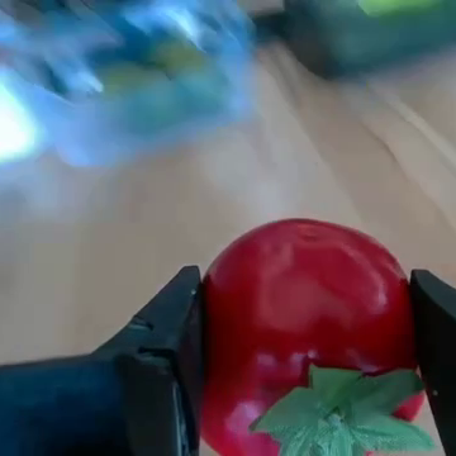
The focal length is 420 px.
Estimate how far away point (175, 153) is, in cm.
35.1
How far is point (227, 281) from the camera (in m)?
0.101
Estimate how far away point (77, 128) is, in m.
0.346
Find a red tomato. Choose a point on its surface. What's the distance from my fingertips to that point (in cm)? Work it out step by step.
Where the fingertips would meet: at (317, 299), depth ≈ 10.9 cm
Red tomato: at (307, 293), depth ≈ 9.5 cm
Ahead = object depth − fingertip depth = 9.5 − 10.9 = -1.4 cm
Right of the fingertips ≈ -0.4 cm
Down from the fingertips ≈ -0.4 cm
Distance = √(ahead² + right² + down²) = √((-1.4)² + (-0.4)² + (-0.4)²) = 1.5 cm
